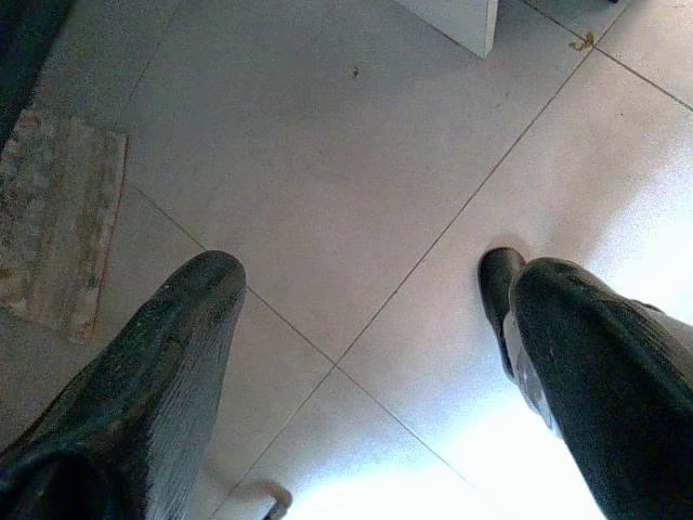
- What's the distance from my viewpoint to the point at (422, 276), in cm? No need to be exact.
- 67 centimetres.
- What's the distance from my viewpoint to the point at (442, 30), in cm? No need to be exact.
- 64 centimetres.
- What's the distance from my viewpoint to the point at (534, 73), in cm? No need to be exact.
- 62 centimetres.
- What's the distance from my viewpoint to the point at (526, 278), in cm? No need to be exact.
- 10 centimetres.
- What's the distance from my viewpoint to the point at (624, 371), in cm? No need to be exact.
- 7 centimetres.
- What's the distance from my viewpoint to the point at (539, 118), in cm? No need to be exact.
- 62 centimetres.
